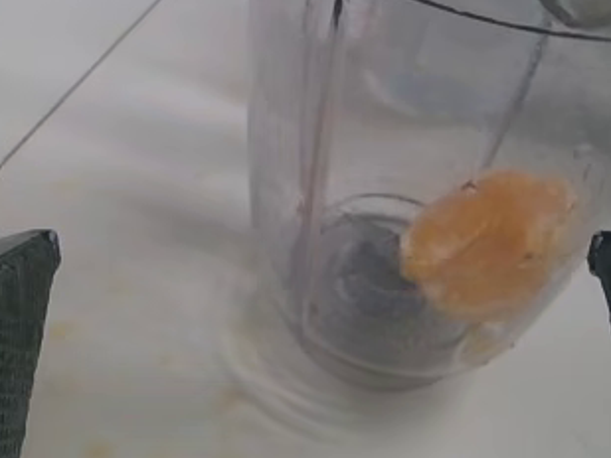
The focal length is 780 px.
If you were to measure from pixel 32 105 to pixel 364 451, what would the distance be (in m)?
0.216

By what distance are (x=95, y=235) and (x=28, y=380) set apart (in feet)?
0.726

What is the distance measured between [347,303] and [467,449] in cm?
6.7

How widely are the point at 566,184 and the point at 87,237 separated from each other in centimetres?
18.6

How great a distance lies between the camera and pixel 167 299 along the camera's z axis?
286mm

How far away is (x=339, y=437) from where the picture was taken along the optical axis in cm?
25.6

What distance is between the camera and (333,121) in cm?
18.7

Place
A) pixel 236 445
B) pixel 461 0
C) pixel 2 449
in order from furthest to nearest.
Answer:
1. pixel 236 445
2. pixel 461 0
3. pixel 2 449

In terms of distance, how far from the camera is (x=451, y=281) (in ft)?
0.714

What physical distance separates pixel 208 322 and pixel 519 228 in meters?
0.124

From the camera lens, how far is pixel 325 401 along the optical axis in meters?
0.265

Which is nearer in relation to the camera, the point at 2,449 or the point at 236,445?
the point at 2,449

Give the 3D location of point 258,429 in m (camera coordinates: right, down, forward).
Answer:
(-0.016, 0.065, 0.254)

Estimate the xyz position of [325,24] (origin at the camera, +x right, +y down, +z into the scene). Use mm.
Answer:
(4, -44, 167)

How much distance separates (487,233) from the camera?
20.3 centimetres

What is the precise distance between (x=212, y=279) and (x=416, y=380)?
8.4 cm

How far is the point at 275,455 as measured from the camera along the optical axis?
24.8 centimetres

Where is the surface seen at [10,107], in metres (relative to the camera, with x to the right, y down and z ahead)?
(-0.135, -0.056, 0.347)

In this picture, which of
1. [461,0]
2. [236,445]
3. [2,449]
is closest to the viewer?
[2,449]

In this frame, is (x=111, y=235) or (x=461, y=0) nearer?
(x=461, y=0)

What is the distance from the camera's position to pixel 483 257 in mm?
211

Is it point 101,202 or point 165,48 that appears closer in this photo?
point 101,202

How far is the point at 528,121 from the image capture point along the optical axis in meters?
0.163
